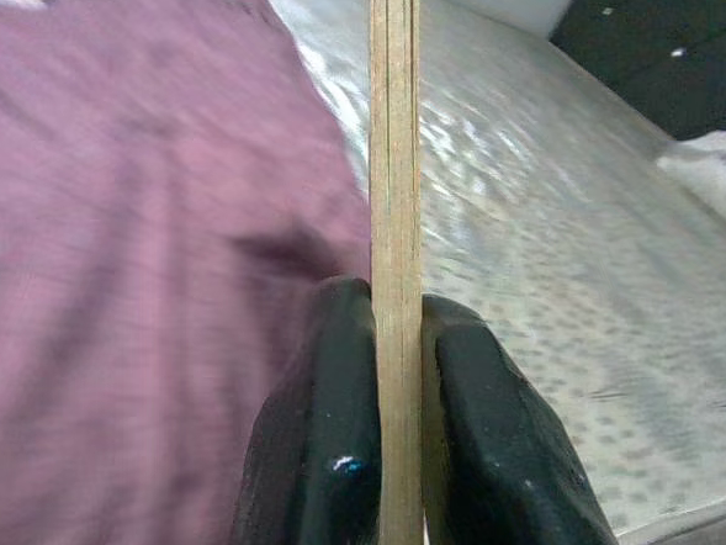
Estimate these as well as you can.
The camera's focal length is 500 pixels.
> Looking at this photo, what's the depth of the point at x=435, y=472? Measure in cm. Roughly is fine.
7 centimetres.
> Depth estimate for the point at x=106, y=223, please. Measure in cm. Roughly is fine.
18 centimetres.
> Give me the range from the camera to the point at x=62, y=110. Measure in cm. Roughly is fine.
31 centimetres.
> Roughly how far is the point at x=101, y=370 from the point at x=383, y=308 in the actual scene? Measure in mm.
107 millimetres.
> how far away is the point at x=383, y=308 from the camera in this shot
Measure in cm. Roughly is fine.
8 centimetres.
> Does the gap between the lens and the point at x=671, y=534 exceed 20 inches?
No.
